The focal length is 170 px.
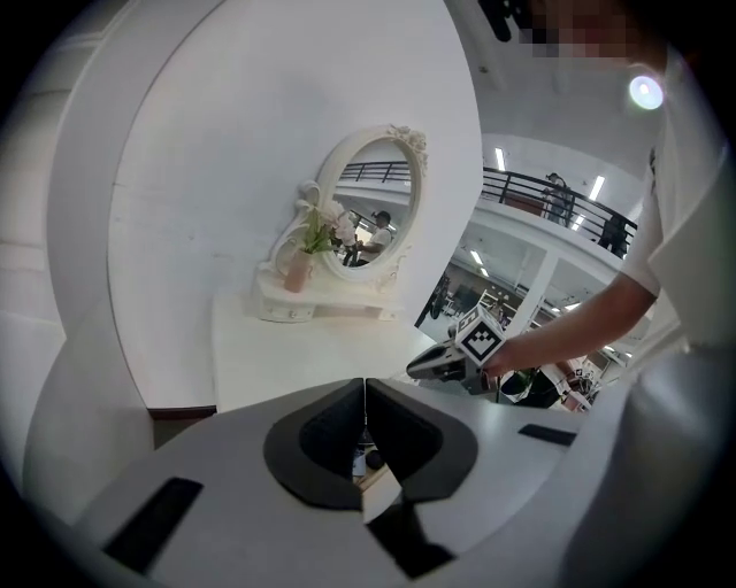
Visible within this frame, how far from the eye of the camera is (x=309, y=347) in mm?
466

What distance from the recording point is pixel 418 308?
1.441 m

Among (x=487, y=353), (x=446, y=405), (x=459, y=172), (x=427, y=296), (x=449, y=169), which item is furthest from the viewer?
(x=427, y=296)

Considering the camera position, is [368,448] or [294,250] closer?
[368,448]

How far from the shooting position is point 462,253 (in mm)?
5012

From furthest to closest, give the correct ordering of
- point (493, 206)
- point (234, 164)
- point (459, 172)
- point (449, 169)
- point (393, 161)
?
point (493, 206), point (459, 172), point (449, 169), point (393, 161), point (234, 164)

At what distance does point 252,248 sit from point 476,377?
65.5 cm

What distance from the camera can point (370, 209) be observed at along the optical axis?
670 mm

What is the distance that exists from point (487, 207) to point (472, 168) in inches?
93.65

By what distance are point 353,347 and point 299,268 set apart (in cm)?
30.7

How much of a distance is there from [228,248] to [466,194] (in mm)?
1476

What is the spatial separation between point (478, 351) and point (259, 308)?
53.2 cm

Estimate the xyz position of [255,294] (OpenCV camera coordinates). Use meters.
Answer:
(-0.332, -0.003, 0.473)

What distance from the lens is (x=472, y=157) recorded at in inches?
36.49

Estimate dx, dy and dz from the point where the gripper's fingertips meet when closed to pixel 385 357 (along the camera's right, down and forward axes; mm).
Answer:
(62, 169, 485)

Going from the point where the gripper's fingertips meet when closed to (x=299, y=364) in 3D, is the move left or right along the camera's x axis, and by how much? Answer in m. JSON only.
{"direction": "left", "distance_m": 0.170}

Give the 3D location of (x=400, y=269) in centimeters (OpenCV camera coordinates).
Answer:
(19.3, -14.6, 95.2)

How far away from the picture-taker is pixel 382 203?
69.3 cm

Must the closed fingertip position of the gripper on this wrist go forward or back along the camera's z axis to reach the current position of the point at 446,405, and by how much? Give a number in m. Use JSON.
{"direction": "back", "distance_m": 0.044}

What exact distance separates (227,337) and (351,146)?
65.5cm

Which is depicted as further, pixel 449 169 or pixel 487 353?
pixel 449 169

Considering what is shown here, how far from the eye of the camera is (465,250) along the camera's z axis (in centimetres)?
490.1

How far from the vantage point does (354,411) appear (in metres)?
0.087

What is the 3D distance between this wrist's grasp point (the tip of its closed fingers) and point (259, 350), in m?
0.374

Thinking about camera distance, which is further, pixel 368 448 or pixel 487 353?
pixel 368 448

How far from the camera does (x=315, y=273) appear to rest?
62.7 cm

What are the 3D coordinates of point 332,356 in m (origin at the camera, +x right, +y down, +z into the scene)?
(-0.095, 0.176, 0.478)
